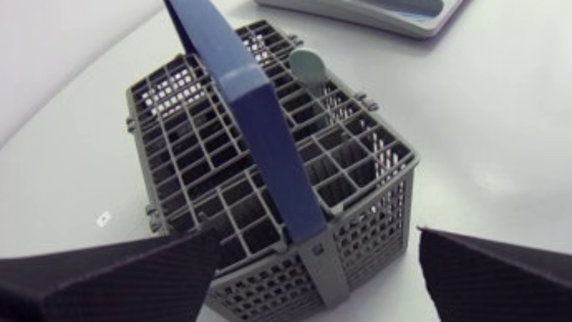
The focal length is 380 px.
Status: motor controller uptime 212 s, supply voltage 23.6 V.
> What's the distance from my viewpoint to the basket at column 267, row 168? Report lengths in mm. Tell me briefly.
Approximately 151 mm.
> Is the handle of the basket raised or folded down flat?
The handle of the basket is raised above its gridded top.
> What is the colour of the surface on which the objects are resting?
White.
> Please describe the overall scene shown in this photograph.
A grey plastic cutlery basket with a blue handle stands on a white surface, and a utensil with a rounded, grey-green end protrudes from its grid. Part of a light-coloured tray with a dark blue interior is visible at the top of the view. Two dark gripper fingers extend into the image from the lower left and lower right.
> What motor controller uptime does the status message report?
The status message reports a motor controller uptime of 212 s.
